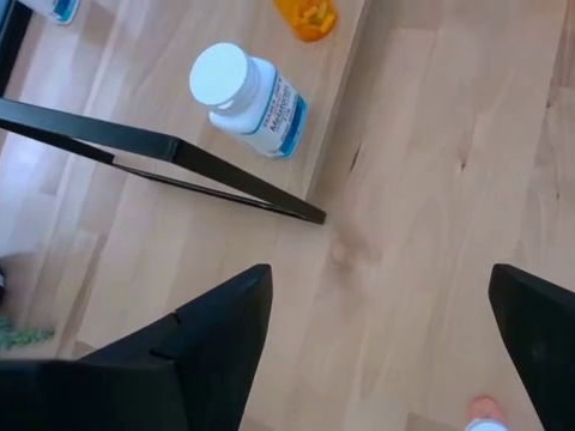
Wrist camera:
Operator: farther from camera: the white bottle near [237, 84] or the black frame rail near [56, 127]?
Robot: the white bottle
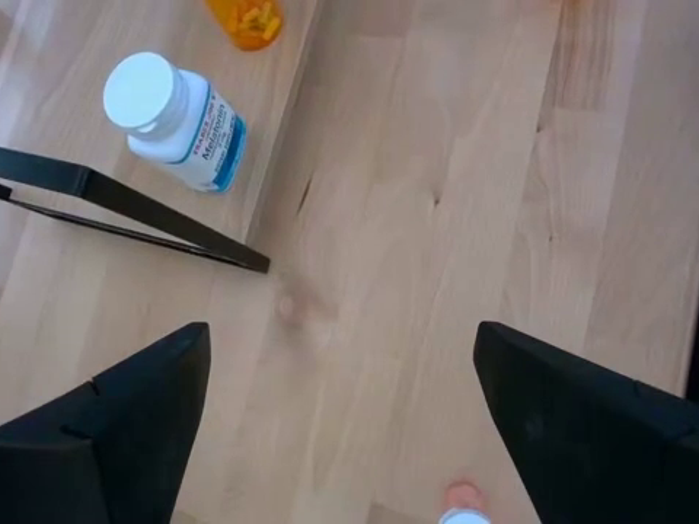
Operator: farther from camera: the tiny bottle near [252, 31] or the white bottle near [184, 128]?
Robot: the tiny bottle
